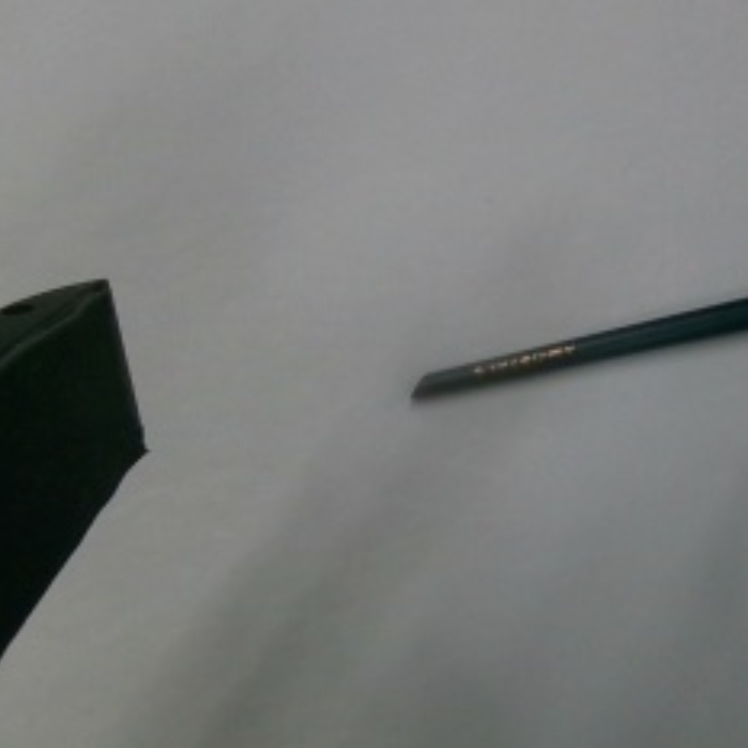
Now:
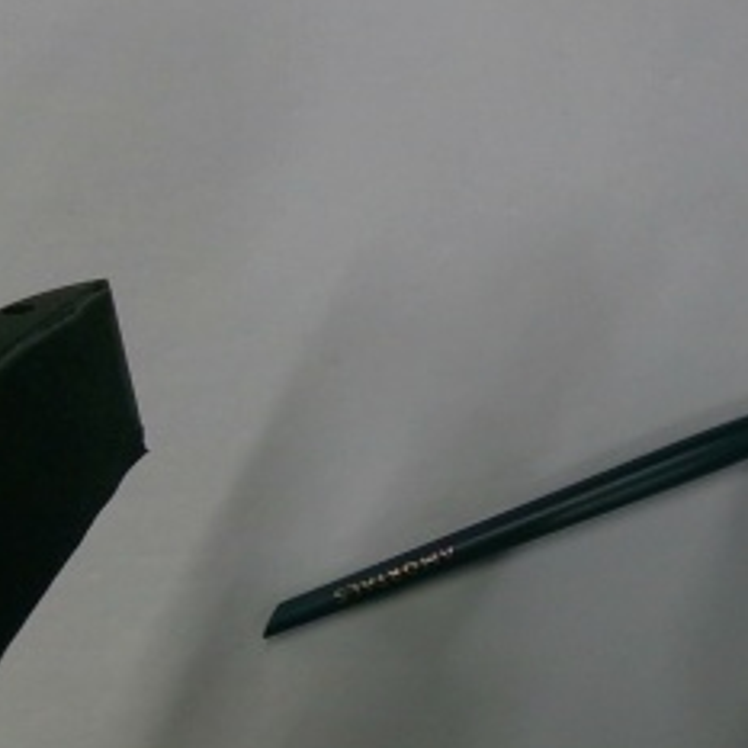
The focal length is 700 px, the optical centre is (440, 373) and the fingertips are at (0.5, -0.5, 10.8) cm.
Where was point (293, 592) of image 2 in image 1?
[440, 366]
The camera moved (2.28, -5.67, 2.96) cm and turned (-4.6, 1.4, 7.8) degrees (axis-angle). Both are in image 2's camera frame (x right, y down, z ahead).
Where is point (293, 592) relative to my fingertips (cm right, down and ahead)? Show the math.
Match in image 1: (440, 366)
Lens distortion: small
Corrected for the turn = (440, 366) rotated by (4.6, -1.4, -7.8) degrees = (418, 311)
Shift in y = 311 − 592 = -281 px
Pixels from centre = 311 − 373 = -62 px
Depth = (focal length × move down − pixels from centre × move ahead) / shift = (700 × (-5.67) − (-62) × 2.96) / (-281) = (-3969 − (-183.52)) / (-281) = -3785.48 / (-281) = 13.5 cm
Right of the camera = (x − centre x) × depth / focal length = (293 − 440) × 13.5 / 700 = -2.8 cm
Down from the camera = (y − centre y) × depth / focal length = (592 − 373) × 13.5 / 700 = 4.2 cm
From the fingertips = (right, down, depth) − fingertips = (-2.8, 4.2, 13.5) − (0.5, -0.5, 10.8) = (-3.3, 4.7, 2.7) cm
Is that point where the fingertips would close? no
